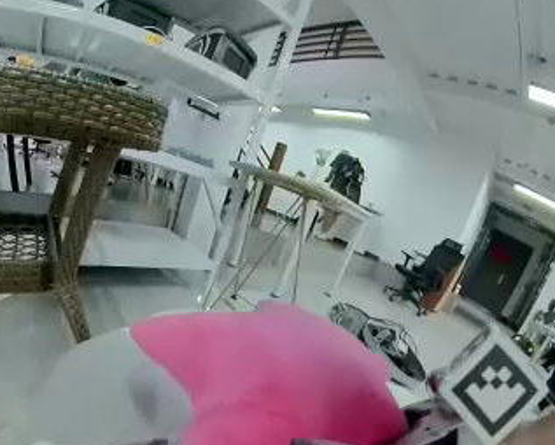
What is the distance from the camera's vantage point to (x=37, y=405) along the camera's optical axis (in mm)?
222

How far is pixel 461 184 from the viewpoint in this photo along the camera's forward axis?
13.332ft

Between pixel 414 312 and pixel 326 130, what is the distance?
4.03 metres

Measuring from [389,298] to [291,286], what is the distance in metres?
1.90

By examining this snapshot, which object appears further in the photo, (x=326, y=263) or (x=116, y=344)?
(x=326, y=263)

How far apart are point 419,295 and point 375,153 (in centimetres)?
271.1

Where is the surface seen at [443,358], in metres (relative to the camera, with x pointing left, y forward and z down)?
(-1.466, 1.915, 1.032)

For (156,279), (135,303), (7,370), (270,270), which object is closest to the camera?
(7,370)

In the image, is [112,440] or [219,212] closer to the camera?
[112,440]

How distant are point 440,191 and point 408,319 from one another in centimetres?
248.4

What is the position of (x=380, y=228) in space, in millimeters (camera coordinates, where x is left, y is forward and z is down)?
(-1795, 4680, 52)

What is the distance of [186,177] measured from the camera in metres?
1.78

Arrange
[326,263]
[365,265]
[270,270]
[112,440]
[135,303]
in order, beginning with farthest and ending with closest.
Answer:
[365,265] → [326,263] → [270,270] → [135,303] → [112,440]

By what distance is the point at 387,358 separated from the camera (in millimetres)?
1196

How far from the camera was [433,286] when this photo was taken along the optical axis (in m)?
3.28

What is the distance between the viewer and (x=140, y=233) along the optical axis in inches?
56.37

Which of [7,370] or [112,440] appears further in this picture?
[7,370]

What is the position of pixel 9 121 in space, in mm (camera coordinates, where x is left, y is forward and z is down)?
(306, 232, -152)

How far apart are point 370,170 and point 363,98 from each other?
1.36m

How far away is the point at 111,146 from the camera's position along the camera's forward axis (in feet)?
1.23

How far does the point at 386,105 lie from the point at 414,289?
3.30m

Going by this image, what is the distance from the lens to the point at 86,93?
291mm

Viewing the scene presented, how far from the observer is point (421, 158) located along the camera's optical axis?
4.53 metres
